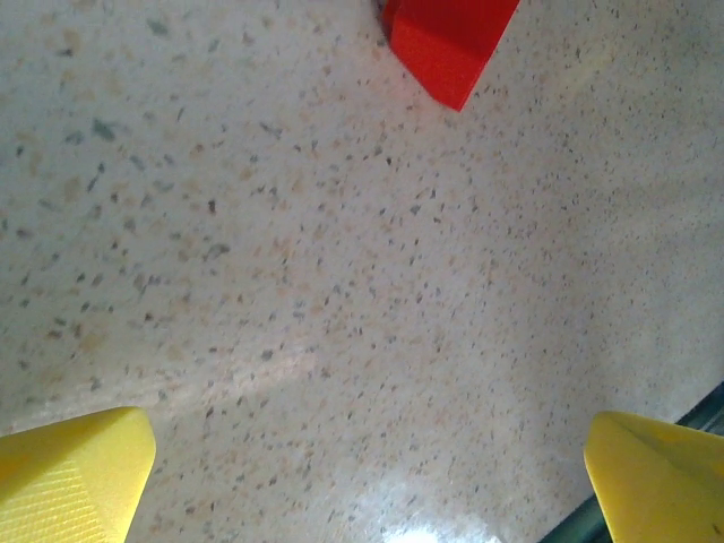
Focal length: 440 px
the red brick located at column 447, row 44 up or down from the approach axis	up
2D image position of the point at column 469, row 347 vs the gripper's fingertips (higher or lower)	higher
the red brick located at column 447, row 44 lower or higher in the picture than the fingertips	higher
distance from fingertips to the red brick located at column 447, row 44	4.1 in
